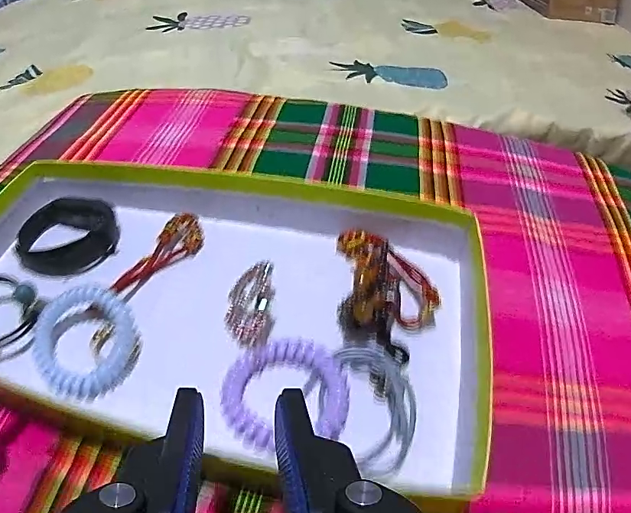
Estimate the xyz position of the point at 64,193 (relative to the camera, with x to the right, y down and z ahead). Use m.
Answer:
(-0.166, -0.045, 0.281)

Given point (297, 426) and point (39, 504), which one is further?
point (39, 504)

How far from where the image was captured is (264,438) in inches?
7.03

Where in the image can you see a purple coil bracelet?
[278, 384]

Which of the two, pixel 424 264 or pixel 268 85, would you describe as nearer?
pixel 424 264

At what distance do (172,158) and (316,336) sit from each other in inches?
7.33

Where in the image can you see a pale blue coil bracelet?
(85,349)

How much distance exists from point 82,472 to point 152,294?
9.9 centimetres

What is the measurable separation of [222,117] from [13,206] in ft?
0.594

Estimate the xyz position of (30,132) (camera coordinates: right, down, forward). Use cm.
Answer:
(-35.4, -16.5, 50.4)

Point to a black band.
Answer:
(69, 235)

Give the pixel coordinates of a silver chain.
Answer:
(255, 300)

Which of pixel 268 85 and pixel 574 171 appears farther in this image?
pixel 268 85

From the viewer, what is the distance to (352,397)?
0.197 meters

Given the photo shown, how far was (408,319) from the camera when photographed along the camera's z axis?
0.223 meters

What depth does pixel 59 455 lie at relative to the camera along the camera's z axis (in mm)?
166

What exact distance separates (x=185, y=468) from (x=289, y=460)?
0.022 meters

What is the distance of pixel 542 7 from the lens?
1.084m

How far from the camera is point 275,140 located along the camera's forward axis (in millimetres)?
346

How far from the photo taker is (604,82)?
2.412ft

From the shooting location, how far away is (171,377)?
0.651 feet
